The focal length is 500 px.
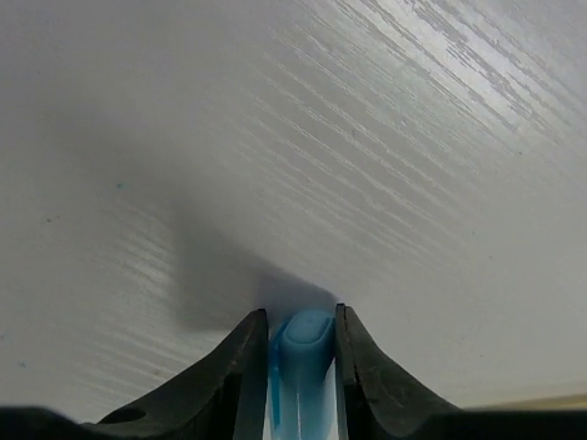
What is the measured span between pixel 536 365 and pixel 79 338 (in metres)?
0.16

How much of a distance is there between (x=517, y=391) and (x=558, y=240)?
6.4 centimetres

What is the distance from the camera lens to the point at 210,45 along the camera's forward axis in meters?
0.12

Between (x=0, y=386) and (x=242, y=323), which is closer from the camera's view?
(x=242, y=323)

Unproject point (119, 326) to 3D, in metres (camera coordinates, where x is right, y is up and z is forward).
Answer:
(-0.052, -0.032, 0.149)

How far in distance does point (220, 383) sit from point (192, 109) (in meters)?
0.07

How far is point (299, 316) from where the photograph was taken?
14.4 centimetres

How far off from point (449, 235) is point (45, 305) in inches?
4.81

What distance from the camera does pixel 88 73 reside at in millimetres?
124

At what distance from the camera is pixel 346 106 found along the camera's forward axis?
135 millimetres

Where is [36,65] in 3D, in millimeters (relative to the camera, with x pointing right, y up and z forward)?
(-60, 36, 121)

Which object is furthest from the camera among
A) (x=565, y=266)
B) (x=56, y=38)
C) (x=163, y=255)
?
(x=565, y=266)

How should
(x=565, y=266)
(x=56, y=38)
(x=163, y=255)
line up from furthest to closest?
(x=565, y=266), (x=163, y=255), (x=56, y=38)

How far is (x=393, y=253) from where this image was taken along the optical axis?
15.3 cm

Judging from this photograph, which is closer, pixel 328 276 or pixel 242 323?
pixel 242 323

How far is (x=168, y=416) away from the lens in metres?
0.07

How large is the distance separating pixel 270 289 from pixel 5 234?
74mm

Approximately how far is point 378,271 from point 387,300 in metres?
0.01

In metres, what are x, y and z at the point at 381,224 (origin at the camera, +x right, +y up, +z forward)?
(0.027, -0.001, 0.149)

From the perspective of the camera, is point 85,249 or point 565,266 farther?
point 565,266

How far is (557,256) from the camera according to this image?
16.3 cm

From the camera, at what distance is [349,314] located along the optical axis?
131mm

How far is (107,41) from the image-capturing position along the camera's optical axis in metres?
0.12
